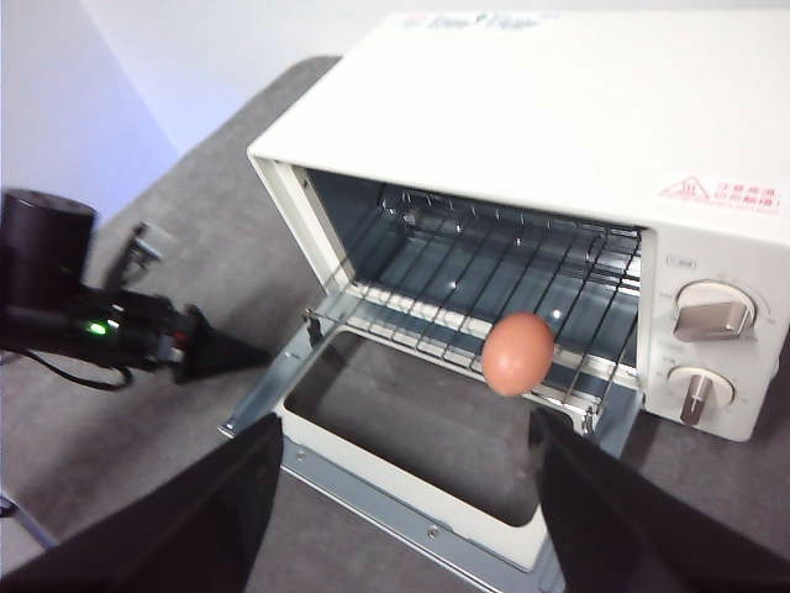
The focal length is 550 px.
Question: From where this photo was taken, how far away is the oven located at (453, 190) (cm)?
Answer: 32.6 cm

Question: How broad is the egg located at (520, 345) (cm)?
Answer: 4.7 cm

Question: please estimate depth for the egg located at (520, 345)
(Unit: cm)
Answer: 37.3 cm

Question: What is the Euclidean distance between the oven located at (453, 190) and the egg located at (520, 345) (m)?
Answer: 0.117 m

